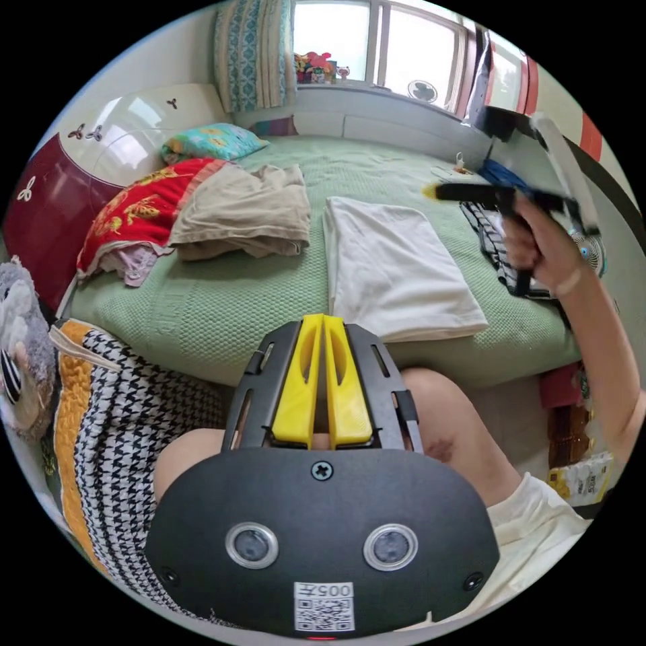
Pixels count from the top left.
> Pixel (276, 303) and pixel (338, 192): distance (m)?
0.418 meters
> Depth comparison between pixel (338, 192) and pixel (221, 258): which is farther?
pixel (338, 192)
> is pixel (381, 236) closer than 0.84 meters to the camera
yes
